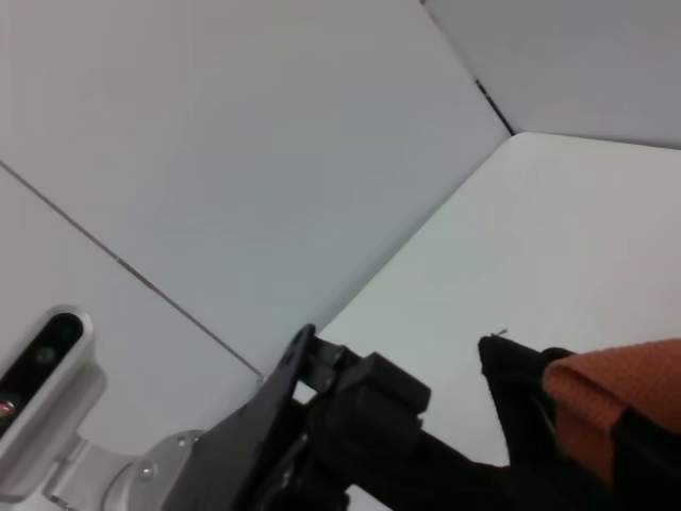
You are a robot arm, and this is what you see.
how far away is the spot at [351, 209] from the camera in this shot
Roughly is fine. 70 cm
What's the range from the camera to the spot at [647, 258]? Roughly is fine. 47 cm
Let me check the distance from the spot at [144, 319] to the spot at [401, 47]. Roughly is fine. 38 cm
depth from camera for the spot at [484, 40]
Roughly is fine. 63 cm
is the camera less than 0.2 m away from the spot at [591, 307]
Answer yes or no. No
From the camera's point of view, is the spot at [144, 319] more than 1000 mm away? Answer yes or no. No
